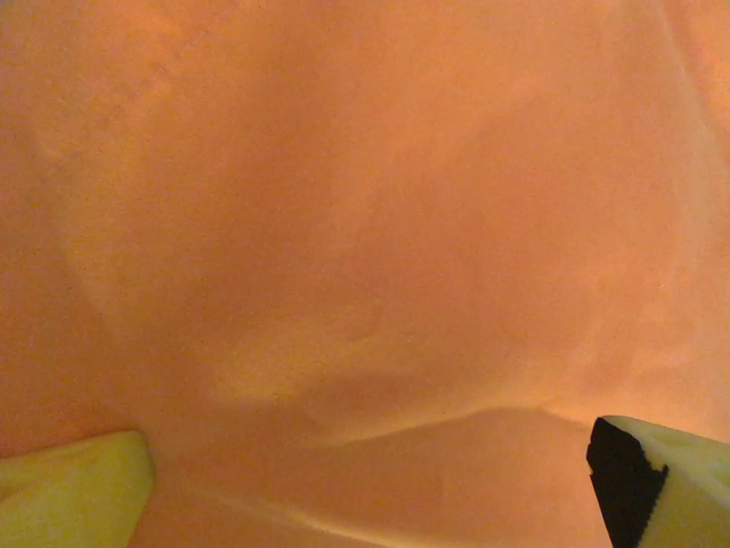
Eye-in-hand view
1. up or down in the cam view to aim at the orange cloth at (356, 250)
Up
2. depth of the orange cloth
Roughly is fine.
113 millimetres
